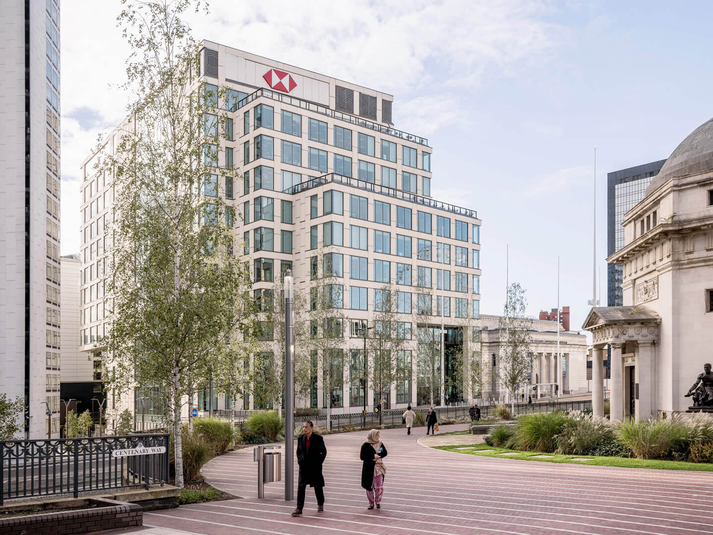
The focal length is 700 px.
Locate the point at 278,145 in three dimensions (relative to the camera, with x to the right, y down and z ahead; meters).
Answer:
(-7.79, -12.15, 70.06)

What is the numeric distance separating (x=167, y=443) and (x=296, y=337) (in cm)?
3374

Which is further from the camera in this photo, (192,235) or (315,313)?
(315,313)

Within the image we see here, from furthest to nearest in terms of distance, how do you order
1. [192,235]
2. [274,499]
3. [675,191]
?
[675,191] > [192,235] > [274,499]

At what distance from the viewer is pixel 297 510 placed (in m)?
15.2

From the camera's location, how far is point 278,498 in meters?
17.9

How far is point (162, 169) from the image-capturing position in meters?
22.0

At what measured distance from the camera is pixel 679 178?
108 feet

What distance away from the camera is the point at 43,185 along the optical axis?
190ft

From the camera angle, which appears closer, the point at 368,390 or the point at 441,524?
the point at 441,524

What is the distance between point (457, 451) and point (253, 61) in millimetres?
58403

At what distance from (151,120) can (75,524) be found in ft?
42.5

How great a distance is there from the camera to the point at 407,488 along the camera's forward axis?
19144 millimetres

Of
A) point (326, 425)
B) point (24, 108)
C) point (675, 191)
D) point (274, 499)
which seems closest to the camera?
point (274, 499)

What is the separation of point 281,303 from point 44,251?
2115 centimetres

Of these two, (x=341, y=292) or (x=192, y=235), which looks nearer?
(x=192, y=235)

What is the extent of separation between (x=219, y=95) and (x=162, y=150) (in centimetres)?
250

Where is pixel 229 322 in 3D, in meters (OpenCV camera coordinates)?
(-3.88, 1.69, 21.64)

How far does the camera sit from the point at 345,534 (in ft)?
42.9

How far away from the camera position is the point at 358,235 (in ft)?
229

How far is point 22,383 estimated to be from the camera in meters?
54.5

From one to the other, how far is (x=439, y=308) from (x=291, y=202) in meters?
20.7

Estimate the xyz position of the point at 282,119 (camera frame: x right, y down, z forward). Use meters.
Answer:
(-7.39, -14.84, 70.42)
